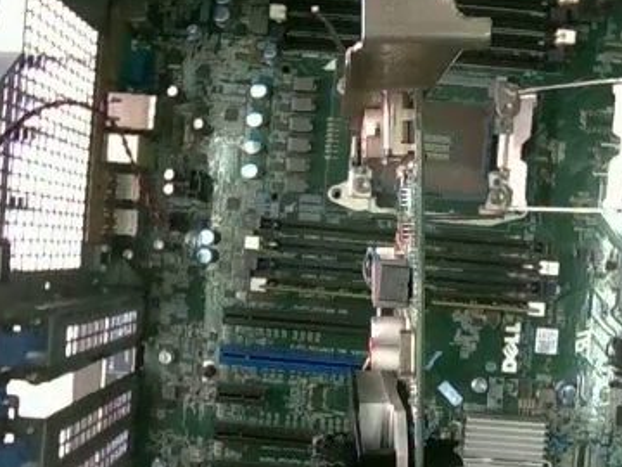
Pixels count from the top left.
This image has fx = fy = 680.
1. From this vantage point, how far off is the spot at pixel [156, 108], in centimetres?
33.8
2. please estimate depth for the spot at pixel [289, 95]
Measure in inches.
14.1
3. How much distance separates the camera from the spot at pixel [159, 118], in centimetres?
36.1
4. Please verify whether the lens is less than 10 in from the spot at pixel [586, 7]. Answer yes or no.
No
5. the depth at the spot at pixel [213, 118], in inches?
14.3
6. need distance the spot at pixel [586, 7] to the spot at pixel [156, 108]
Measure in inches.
8.7
